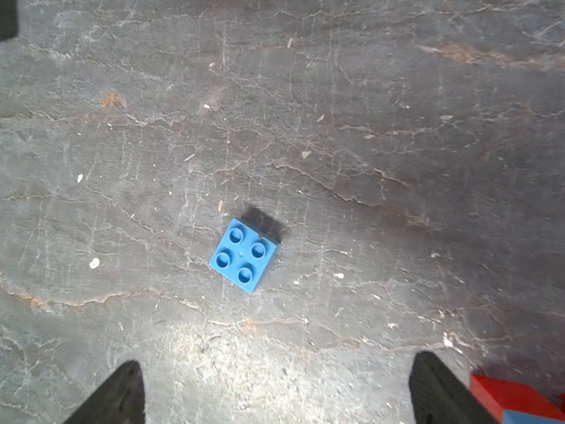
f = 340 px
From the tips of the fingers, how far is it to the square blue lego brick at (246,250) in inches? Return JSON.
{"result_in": 4.7}
